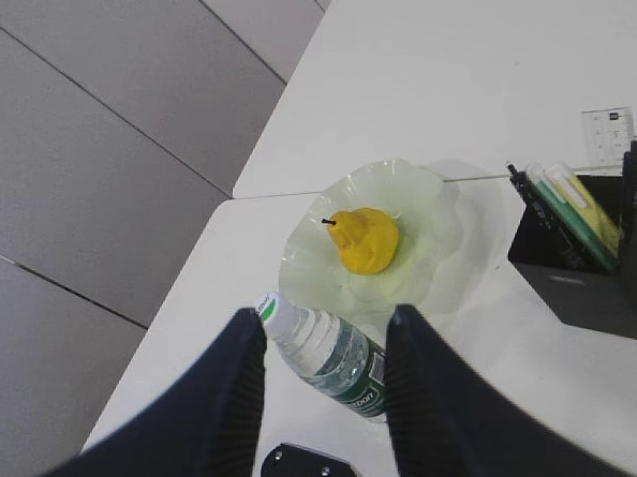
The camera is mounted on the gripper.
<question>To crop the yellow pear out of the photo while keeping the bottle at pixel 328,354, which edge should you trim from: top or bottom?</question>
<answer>Top</answer>
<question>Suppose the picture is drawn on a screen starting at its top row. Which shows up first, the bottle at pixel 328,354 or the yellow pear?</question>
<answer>The yellow pear</answer>
